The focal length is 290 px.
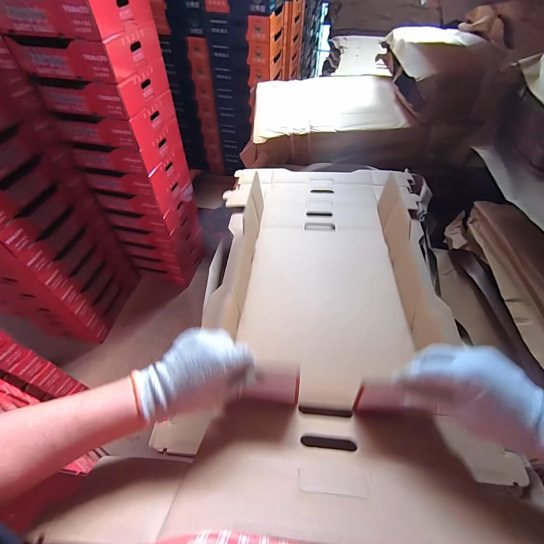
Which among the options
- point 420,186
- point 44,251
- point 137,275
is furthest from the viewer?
point 137,275

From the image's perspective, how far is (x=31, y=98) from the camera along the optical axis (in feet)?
2.944

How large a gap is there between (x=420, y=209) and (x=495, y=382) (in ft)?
2.051

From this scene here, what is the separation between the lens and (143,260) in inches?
61.70

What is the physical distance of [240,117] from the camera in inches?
61.02

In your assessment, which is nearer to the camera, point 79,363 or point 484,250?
point 484,250

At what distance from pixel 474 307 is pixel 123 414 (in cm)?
74.0

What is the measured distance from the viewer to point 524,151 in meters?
0.558

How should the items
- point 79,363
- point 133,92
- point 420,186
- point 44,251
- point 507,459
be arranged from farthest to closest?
1. point 79,363
2. point 44,251
3. point 133,92
4. point 420,186
5. point 507,459

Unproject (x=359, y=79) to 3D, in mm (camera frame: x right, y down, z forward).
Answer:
(361, -792, 1177)

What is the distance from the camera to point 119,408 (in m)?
0.267

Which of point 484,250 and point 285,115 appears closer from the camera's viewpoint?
point 484,250

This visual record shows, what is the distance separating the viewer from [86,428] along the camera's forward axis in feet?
0.814

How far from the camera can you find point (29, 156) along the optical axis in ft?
3.020

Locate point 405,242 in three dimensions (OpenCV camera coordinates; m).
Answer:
(0.241, -0.054, 0.518)

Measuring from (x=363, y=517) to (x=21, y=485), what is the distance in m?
0.285

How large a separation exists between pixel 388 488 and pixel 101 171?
50.60 inches

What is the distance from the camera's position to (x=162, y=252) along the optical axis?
58.30 inches

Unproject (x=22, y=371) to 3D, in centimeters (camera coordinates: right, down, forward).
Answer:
(-82.9, 33.2, 95.1)

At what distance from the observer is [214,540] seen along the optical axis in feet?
0.641

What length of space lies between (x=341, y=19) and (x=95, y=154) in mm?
2115

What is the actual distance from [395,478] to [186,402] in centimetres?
22.1

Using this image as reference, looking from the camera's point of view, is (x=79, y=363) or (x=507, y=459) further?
(x=79, y=363)
